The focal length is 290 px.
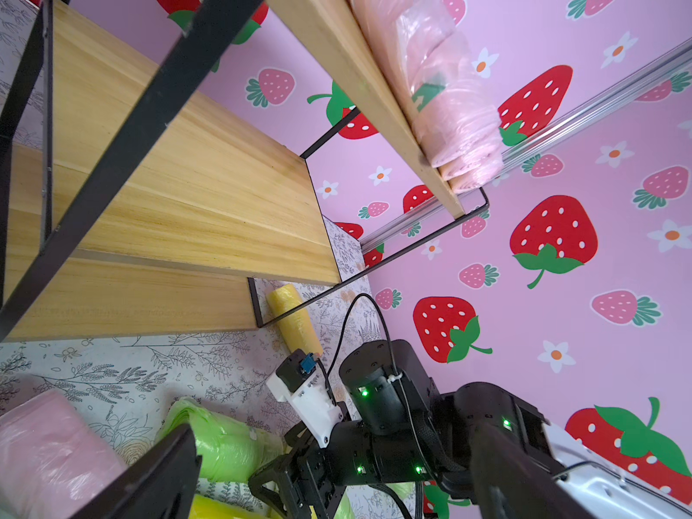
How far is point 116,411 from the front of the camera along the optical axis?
0.276 metres

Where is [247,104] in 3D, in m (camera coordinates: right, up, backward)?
(-0.193, 0.280, -0.566)

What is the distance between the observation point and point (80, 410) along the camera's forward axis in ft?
0.842

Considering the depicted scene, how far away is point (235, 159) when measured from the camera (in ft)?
1.028

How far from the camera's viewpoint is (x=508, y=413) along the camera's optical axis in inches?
9.94

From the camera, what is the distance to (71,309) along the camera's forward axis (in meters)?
0.276

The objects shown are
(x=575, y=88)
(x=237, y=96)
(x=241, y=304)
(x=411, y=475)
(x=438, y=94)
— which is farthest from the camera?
(x=575, y=88)

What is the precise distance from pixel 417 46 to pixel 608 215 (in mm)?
707

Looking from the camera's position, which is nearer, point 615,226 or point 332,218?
point 615,226

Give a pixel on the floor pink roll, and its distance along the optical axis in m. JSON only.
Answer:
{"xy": [38, 454], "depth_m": 0.221}

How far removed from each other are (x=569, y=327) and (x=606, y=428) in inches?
7.01

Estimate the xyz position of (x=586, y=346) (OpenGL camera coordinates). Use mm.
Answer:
(486, -166, -593)

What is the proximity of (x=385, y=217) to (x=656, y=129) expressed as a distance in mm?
616

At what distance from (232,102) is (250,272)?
432 mm

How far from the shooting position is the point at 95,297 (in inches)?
11.67

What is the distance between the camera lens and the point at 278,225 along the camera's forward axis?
0.327 meters

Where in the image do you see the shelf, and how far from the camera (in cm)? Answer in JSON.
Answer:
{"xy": [185, 189], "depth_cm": 24.1}

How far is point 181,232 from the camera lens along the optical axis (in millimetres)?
221

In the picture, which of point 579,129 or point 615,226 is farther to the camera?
point 579,129
